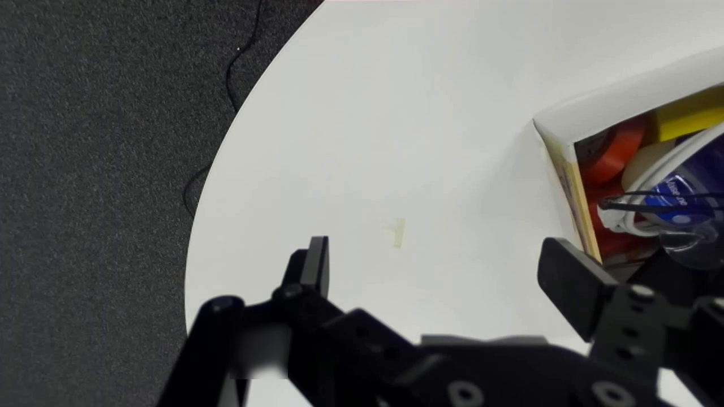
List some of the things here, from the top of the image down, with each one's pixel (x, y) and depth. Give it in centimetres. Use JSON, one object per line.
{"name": "yellow object", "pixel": [699, 111], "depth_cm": 28.4}
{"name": "white box", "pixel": [560, 125], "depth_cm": 30.0}
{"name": "red tape roll", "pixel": [624, 139], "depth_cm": 28.9}
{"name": "blue and white container", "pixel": [702, 172], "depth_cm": 25.5}
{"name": "black cable", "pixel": [608, 203], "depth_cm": 25.0}
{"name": "clear plastic object", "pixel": [699, 246], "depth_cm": 29.2}

